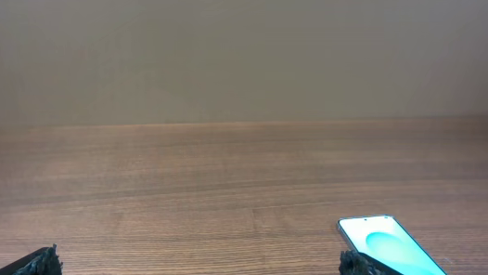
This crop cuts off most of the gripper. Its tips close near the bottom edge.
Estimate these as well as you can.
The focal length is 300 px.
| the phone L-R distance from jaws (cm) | right 18.9 |
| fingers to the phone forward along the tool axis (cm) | 19.4 |
